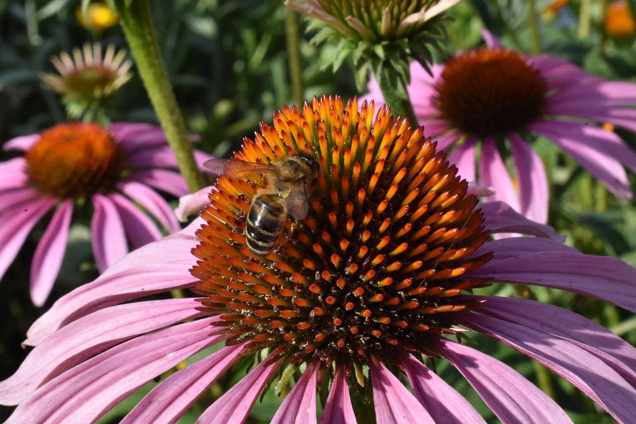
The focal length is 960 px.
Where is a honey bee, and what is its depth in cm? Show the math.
Position in the image: (276, 197)
Edges: (250, 251), (300, 150)
Size in pixels = √((300 - 250)² + (251 - 150)²) = 113 px
Actual size ≈ 1.4 cm
Depth = focal length × actual size / size in pixels = 960 × 1.4 / 113 = 11.9 cm
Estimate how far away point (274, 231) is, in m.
0.114
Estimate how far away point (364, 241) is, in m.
0.115
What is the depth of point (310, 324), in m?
0.113
